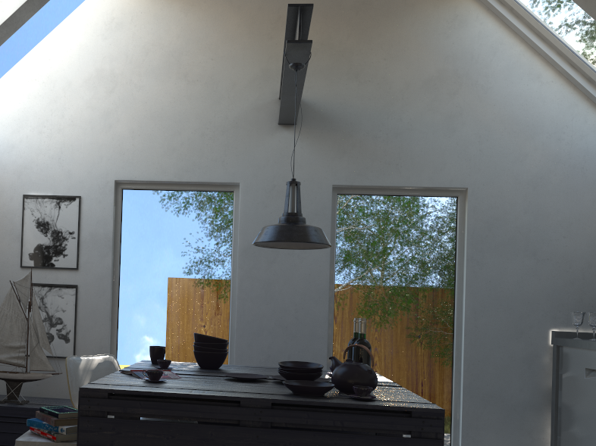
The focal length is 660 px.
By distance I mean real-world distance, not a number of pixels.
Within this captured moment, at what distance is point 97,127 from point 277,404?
3.20 meters

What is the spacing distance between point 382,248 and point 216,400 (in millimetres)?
2724

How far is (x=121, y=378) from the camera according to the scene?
3.07 metres

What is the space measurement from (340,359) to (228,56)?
8.12ft

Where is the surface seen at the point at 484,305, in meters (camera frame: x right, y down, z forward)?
(1.34, 0.62, 5.14)

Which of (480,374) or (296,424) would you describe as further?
(480,374)

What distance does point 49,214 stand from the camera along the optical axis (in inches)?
198

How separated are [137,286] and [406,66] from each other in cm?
265

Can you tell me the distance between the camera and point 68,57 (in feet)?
17.1

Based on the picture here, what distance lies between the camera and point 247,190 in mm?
5148

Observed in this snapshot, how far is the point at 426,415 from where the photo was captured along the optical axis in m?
2.73

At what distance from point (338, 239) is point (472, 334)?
119cm

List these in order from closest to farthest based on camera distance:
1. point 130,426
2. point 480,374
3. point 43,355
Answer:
point 130,426
point 43,355
point 480,374

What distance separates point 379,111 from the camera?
5.28 m

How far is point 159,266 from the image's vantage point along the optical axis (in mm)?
5127

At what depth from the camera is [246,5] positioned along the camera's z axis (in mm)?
5333

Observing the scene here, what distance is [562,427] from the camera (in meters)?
4.90

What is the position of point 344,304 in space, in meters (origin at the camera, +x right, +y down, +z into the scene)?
(0.35, 0.63, 5.15)

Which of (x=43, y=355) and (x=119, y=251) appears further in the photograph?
(x=119, y=251)

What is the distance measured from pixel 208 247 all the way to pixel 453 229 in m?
1.84

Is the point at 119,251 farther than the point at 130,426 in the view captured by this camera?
Yes

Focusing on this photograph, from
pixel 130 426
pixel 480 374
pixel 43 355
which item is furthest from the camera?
pixel 480 374

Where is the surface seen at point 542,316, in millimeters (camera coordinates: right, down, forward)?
(1742, 692, 5149)
